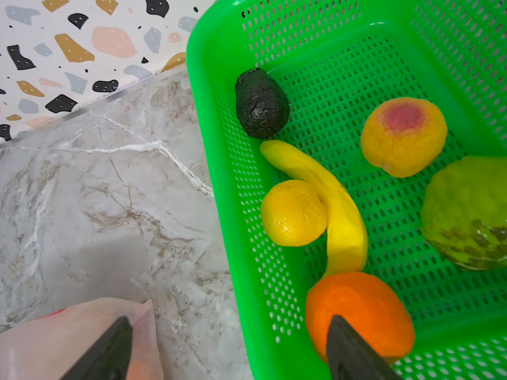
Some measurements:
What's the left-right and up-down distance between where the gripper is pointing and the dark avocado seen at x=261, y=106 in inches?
right 1.4 inches, up 1.3 inches

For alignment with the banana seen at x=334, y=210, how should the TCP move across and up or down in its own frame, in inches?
right 3.7 inches, down 1.4 inches

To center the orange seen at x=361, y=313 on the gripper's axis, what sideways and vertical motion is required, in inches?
right 3.4 inches, down 2.3 inches

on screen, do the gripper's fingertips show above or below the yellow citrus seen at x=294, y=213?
below

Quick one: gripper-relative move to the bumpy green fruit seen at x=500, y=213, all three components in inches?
right 6.6 inches, up 0.0 inches, forward 2.7 inches

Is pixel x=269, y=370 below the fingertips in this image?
yes

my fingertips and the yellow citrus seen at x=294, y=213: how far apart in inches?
5.2 inches

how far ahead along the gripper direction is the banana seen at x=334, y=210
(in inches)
5.1 inches

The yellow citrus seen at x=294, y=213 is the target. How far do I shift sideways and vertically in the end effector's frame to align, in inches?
right 2.2 inches, down 1.2 inches

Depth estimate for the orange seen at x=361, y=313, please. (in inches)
6.6 inches

